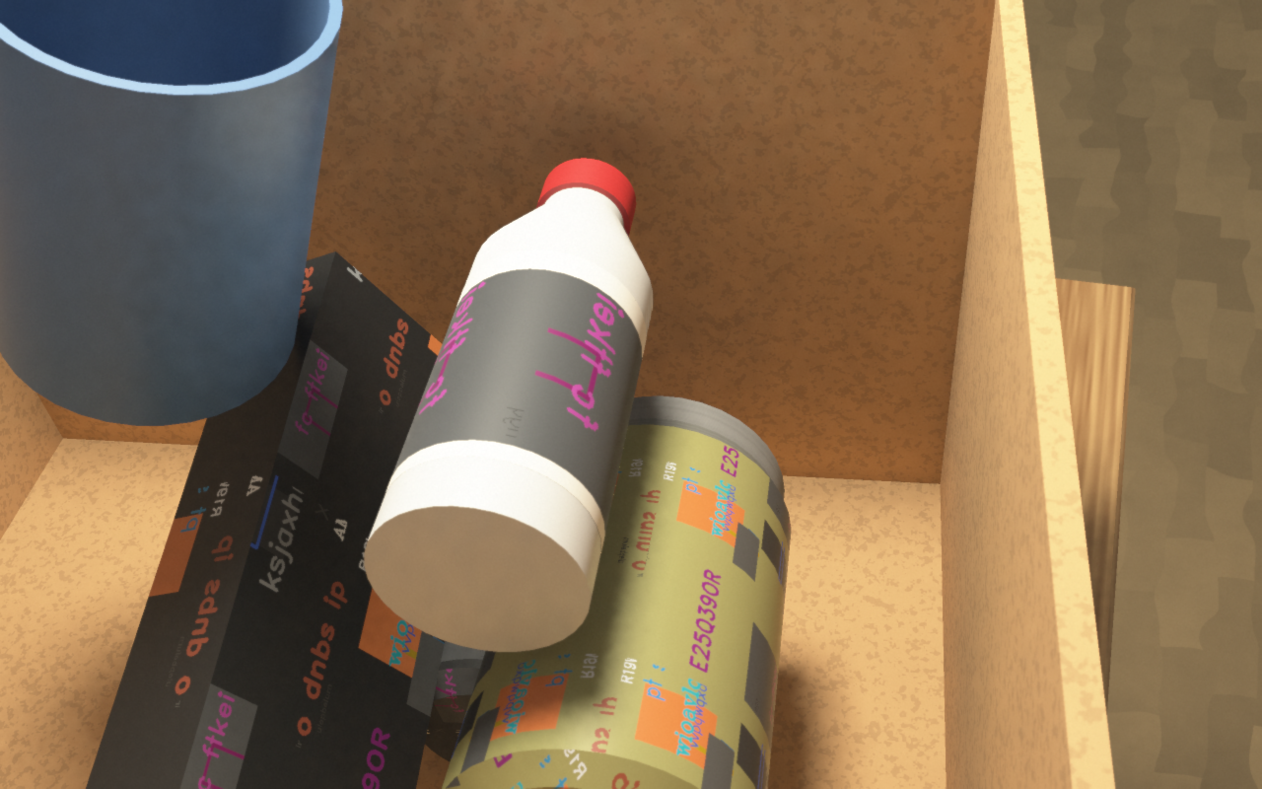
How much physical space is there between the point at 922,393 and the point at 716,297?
3.46 inches

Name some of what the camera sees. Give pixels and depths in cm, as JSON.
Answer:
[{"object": "jar", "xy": [654, 629], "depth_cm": 32.7}]

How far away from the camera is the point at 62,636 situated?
1.669 feet

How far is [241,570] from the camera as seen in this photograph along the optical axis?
13.71 inches

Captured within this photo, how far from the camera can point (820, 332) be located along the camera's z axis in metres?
0.474

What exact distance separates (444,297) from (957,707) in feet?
0.770

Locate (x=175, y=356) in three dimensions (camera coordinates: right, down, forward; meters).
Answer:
(-0.119, -0.010, 0.338)

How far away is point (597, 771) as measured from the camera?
29.7 centimetres

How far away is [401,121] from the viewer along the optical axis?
1.428ft

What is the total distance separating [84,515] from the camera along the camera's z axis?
553 mm

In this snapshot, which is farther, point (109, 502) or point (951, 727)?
point (109, 502)

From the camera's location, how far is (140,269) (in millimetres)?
312

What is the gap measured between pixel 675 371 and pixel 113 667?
0.796 feet

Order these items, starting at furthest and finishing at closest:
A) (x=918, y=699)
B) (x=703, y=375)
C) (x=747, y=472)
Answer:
1. (x=703, y=375)
2. (x=918, y=699)
3. (x=747, y=472)

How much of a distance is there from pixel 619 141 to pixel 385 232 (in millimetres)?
99

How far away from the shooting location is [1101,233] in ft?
5.642

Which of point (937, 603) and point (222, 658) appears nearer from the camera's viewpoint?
point (222, 658)

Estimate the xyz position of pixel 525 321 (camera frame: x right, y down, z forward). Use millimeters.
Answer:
(-27, -19, 328)
